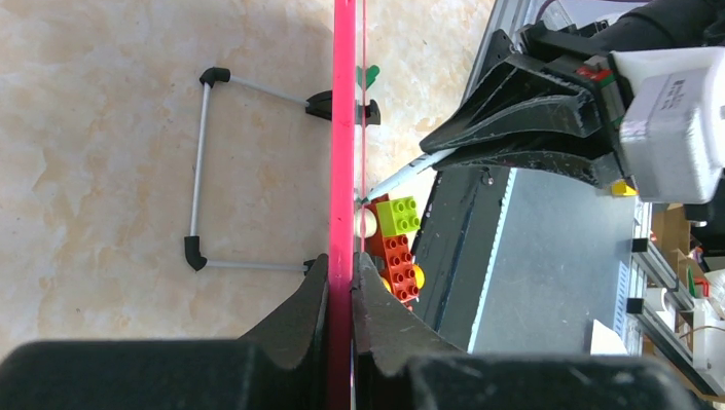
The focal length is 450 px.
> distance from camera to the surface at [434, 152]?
31.0 cm.
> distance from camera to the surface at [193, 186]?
32.4 cm.
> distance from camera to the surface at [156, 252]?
30.0 cm.
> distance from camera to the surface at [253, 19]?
38.0 cm.
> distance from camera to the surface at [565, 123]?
23.3 cm.
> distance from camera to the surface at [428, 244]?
48.7 cm.
